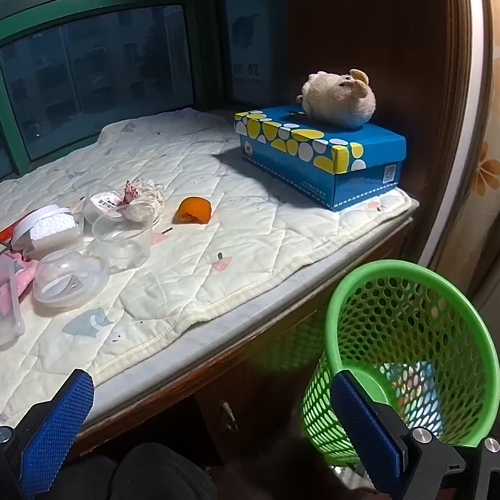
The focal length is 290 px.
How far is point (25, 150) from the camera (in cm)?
63.2
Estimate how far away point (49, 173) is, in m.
0.592
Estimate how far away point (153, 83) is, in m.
0.729
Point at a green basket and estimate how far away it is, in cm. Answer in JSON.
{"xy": [407, 344], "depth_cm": 40.9}
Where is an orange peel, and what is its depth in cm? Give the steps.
Location: (192, 210)
Edges: (177, 209), (212, 211)
Size in the image = sqrt((212 - 177)**2 + (211 - 209)**2) = 35 px
Real size ~ 4.3 cm
Distance from the camera = focal length * real size / size in the image = 290 * 4.3 / 35 = 35.6 cm
